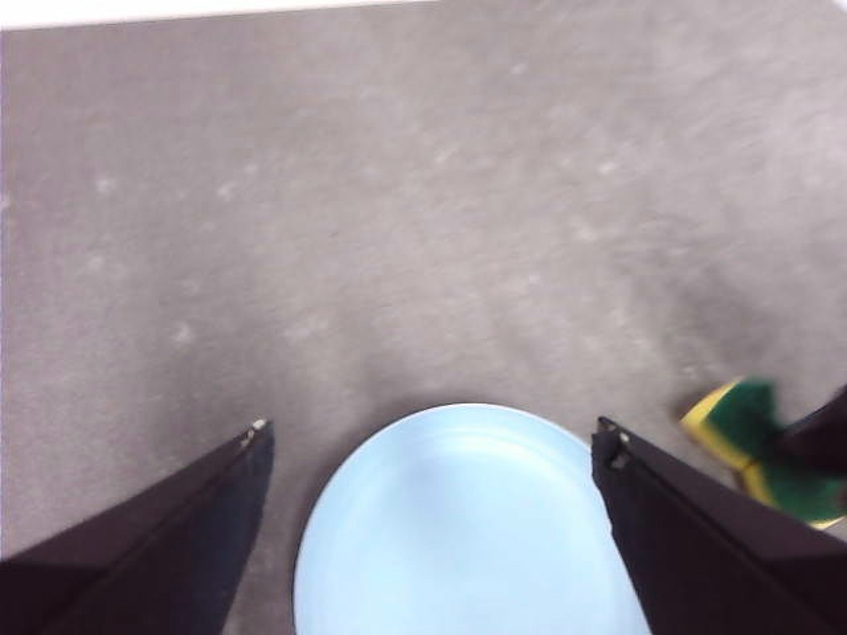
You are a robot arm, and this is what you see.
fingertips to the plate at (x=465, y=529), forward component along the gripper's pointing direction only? Roughly 175 mm.
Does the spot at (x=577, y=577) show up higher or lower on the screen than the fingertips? Lower.
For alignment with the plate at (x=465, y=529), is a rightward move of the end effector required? Yep.
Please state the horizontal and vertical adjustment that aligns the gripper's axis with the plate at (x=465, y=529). 17 mm right, 163 mm down.
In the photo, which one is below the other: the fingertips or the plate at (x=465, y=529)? The plate at (x=465, y=529).
